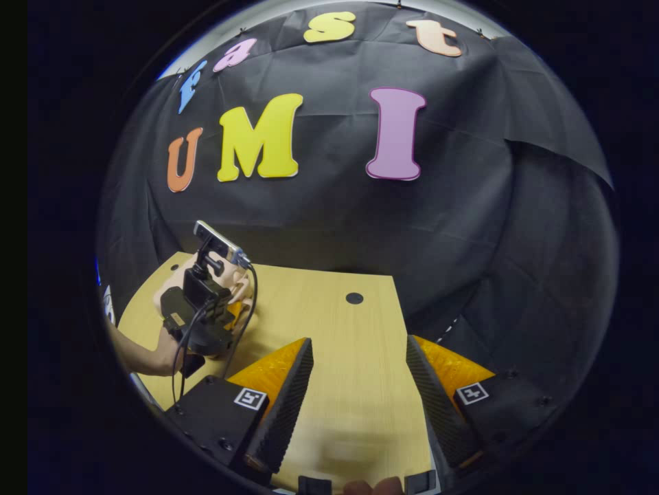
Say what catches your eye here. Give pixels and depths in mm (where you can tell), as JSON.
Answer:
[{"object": "cap", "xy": [354, 298], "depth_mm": 715}, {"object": "pink suitcase", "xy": [235, 280]}]

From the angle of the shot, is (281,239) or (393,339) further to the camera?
(281,239)

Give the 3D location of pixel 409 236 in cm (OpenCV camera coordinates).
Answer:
(27.1, -4.6, 73.7)

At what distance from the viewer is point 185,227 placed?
841mm

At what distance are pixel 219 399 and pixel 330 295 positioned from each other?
673mm

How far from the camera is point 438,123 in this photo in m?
0.552

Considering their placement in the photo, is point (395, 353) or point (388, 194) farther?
point (388, 194)

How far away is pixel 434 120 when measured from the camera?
21.63 inches

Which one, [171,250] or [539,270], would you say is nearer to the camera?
[539,270]

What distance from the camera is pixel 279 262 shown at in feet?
2.818

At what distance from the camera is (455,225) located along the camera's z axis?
69.4 centimetres

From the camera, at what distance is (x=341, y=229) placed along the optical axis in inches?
29.87

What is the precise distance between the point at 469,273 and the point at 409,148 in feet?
1.921

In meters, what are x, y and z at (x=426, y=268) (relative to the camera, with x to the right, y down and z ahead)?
(0.361, 0.083, 0.783)

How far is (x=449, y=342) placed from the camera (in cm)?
93.3

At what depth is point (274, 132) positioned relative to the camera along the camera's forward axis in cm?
64.2

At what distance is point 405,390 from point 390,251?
1.708 ft

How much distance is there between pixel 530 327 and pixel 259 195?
42.71 inches
